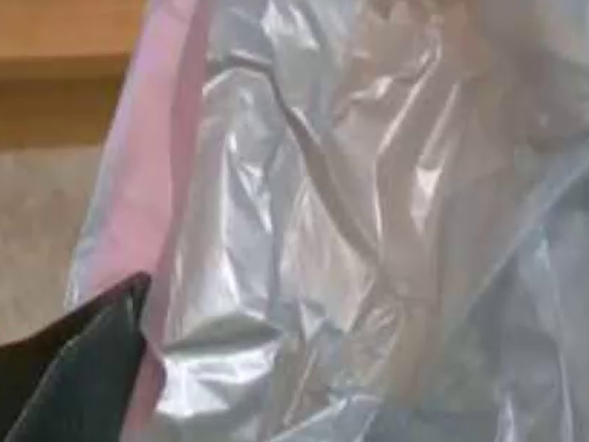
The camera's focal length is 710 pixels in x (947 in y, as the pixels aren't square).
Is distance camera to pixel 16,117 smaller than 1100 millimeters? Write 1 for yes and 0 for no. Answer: 1
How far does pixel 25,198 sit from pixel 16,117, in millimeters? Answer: roughly 38 millimeters
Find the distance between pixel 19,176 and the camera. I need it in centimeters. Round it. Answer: roughly 48 centimeters
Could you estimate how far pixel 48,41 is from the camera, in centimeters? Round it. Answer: roughly 44 centimeters
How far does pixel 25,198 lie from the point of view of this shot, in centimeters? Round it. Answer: roughly 47 centimeters
